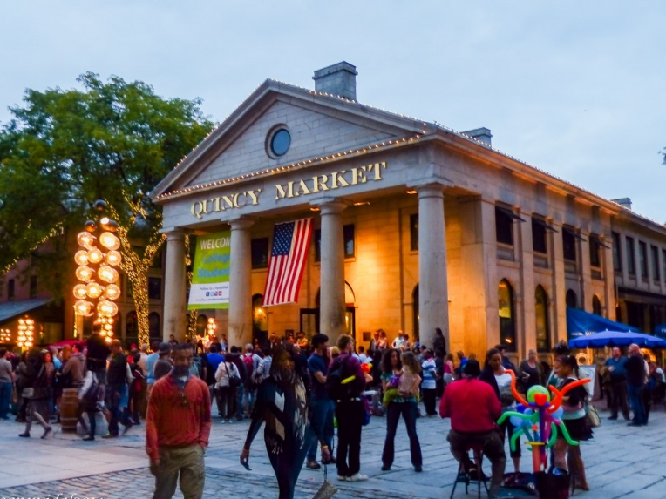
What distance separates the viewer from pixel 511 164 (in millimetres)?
26882

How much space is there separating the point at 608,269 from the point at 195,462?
3176 cm

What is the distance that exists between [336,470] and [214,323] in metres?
25.5

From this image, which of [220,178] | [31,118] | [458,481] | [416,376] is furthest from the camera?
[31,118]

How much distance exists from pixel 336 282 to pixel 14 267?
30.2 metres

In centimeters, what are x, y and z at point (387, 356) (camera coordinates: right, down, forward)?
(87, 172, 1173)

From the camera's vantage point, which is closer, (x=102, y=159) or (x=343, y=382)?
(x=343, y=382)

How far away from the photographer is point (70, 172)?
34600 millimetres

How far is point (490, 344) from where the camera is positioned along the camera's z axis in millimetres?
24641

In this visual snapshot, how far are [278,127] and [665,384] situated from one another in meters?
16.8

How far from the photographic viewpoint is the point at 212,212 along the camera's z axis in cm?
3086

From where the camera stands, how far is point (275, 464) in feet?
21.3

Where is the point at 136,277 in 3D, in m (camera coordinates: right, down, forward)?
(-9.68, 1.37, 35.88)

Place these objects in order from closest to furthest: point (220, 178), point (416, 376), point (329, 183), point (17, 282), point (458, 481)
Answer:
point (458, 481), point (416, 376), point (329, 183), point (220, 178), point (17, 282)

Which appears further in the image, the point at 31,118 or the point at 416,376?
the point at 31,118

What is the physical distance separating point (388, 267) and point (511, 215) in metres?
5.18

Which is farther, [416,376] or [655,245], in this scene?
[655,245]

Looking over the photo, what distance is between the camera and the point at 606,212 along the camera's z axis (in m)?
34.5

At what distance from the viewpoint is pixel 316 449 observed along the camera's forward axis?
11.6m

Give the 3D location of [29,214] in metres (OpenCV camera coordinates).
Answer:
(-14.53, -1.67, 34.82)

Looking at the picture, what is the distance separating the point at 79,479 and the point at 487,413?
5.89 metres

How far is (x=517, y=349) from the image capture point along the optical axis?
2673cm

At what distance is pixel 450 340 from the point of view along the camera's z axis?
25772 millimetres
